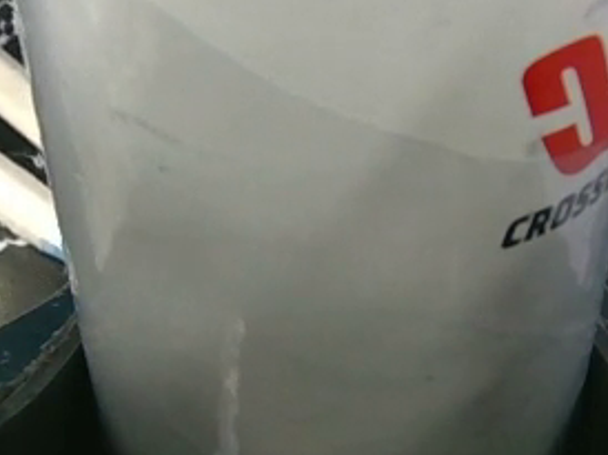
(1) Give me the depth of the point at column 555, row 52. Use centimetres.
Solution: 6.4
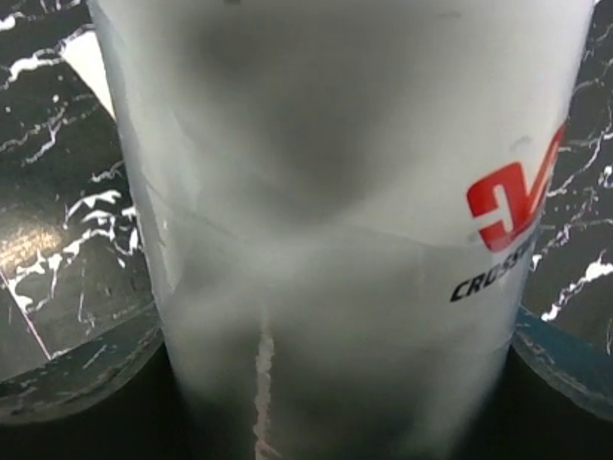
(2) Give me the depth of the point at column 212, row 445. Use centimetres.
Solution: 9.5
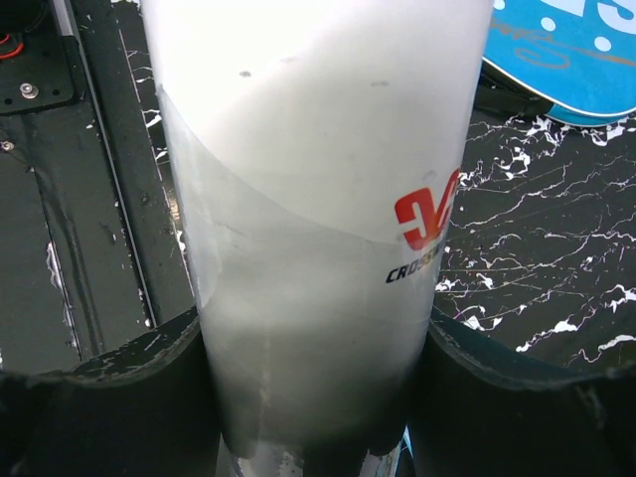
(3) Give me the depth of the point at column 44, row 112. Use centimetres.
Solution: 36.0
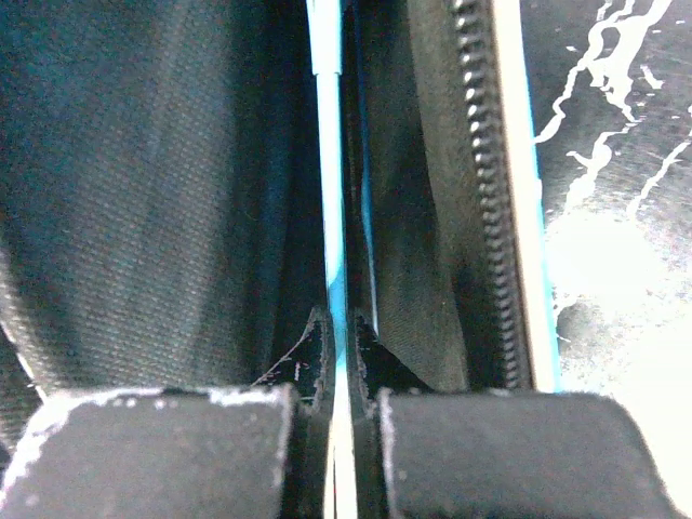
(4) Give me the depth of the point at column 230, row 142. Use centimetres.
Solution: 13.3
